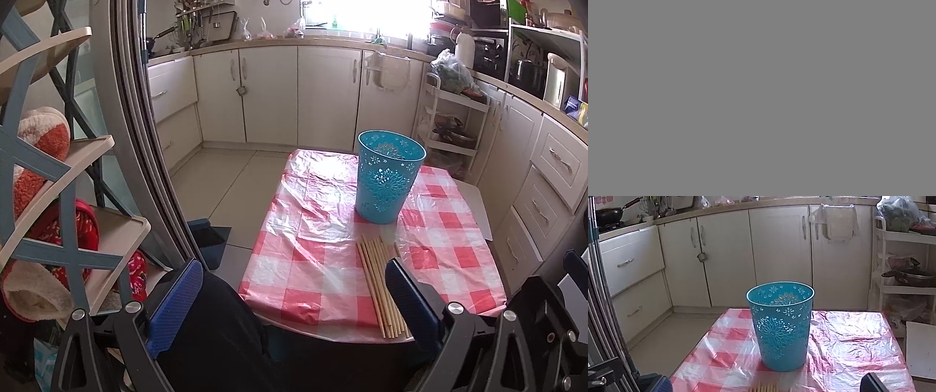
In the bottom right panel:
From the camera's viewpoint, the closer of the teal perforated cup located at (x=781, y=326) and the white trolley located at (x=909, y=290) is the teal perforated cup.
The real width of the teal perforated cup located at (x=781, y=326) is roughly 4 in.
The length of the teal perforated cup located at (x=781, y=326) is about 8 in.
